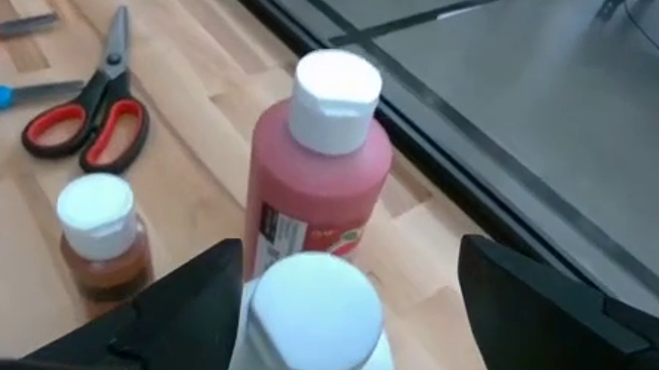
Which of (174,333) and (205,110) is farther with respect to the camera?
(205,110)

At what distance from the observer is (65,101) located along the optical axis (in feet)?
1.122

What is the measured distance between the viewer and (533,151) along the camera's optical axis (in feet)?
5.874

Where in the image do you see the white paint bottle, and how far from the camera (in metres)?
[307,350], 0.095 metres

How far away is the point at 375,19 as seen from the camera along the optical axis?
7.176 feet

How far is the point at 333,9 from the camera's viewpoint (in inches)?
85.85

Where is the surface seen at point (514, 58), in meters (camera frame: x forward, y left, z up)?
(2.194, -0.834, 0.572)

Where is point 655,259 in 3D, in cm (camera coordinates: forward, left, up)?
(156.3, -104.4, -24.0)

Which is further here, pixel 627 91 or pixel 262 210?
pixel 627 91

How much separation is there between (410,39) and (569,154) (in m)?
0.819

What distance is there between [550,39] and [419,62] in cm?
80.2

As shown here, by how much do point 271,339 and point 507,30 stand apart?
8.321 ft

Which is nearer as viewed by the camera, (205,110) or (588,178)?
(205,110)

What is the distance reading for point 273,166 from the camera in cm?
15.9

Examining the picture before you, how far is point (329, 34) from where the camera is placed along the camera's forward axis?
203.5cm

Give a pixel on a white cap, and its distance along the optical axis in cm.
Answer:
[335,108], 14.5 cm

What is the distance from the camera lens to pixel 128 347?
0.196 feet

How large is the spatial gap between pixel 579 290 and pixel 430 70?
202.7 cm

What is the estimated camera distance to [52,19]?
39.3 centimetres
